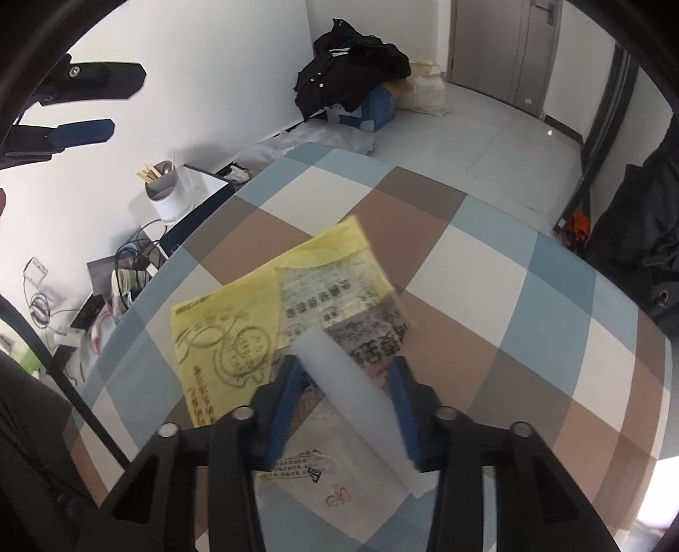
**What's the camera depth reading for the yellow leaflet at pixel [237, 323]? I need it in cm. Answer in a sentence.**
The camera depth at the yellow leaflet at pixel [237, 323] is 13.6 cm.

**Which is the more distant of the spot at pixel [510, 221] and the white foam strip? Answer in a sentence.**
Between the white foam strip and the spot at pixel [510, 221], the one that lies farther from the camera is the spot at pixel [510, 221].

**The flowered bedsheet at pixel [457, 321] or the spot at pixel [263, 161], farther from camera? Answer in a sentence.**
The camera can't see the flowered bedsheet from here.

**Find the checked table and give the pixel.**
[488, 263]

